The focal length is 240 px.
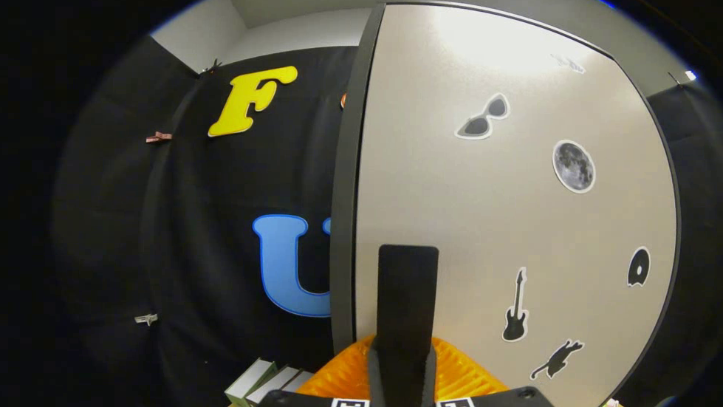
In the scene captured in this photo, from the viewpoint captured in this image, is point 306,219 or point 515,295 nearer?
point 515,295

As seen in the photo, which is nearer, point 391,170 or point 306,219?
point 391,170

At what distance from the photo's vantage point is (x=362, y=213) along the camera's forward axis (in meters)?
0.148

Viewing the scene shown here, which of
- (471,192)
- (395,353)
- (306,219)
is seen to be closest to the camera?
(395,353)

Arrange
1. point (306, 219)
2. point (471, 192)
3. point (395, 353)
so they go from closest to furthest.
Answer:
point (395, 353), point (471, 192), point (306, 219)

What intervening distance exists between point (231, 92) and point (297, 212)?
0.618 m

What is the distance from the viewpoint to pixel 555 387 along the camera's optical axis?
0.097 metres

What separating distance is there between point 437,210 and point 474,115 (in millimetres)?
84

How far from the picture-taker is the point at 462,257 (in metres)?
0.135

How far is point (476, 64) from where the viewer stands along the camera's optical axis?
154 mm

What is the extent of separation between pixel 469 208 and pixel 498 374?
149mm

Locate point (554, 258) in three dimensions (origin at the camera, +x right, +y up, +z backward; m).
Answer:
(0.129, -0.039, -0.122)

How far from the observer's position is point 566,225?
0.404ft

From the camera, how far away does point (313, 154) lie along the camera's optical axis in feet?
2.186

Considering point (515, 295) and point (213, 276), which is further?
point (213, 276)

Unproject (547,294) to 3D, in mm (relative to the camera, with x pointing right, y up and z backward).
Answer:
(127, -69, -119)

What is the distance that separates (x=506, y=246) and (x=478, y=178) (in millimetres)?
53

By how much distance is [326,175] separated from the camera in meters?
0.653

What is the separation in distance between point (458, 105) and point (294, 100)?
2.284ft

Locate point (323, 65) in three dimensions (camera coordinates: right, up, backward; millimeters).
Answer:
(-162, 569, -727)

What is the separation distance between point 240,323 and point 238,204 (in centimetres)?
42.4

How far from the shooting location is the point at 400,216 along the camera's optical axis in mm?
144

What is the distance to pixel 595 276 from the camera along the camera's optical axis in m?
0.111
